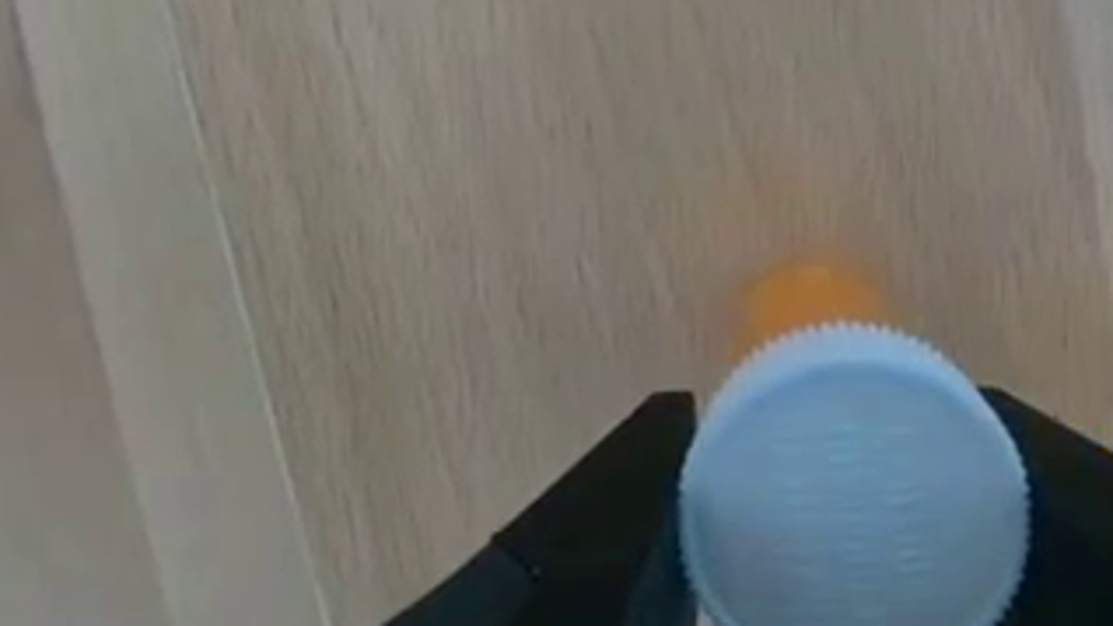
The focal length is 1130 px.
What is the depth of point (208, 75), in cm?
13.1
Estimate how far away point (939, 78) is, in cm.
13.9
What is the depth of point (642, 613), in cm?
7.3
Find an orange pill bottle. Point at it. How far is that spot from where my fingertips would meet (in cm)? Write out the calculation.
Where the fingertips would meet: pixel (819, 456), depth: about 10.9 cm
Orange pill bottle: pixel (855, 498), depth: about 8.3 cm
Forward = object depth - fingertip depth = 8.3 - 10.9 = -2.6 cm
Right of the fingertips: about 0.0 cm
Down from the fingertips: about -0.1 cm
Straight-line distance = sqrt(forward^2 + right^2 + down^2) = sqrt((-2.6)^2 + 0.0^2 + (-0.1)^2) = 2.6 cm
